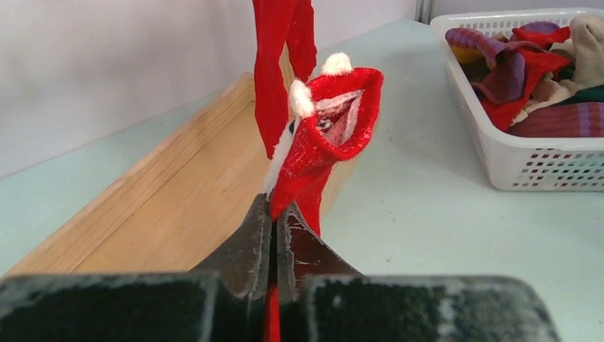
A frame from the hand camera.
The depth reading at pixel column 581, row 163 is 421 mm.
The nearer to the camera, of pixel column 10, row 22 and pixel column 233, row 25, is pixel column 10, row 22.
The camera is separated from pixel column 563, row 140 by 387 mm.
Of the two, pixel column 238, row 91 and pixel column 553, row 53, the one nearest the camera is pixel column 553, row 53.
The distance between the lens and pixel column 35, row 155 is 577 mm.
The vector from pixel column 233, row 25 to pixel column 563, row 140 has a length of 516 mm.
